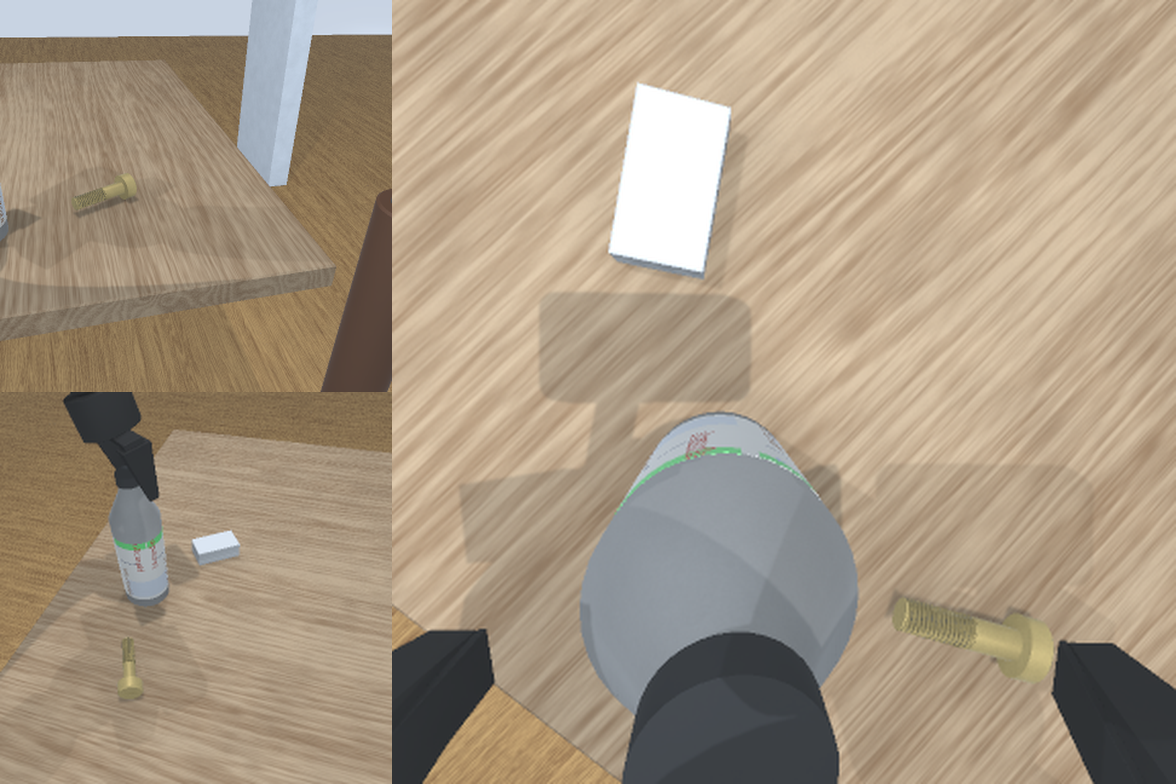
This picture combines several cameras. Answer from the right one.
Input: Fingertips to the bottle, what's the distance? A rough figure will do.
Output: 19 millimetres
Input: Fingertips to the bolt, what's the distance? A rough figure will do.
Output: 225 millimetres
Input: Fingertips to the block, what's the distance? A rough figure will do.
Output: 200 millimetres
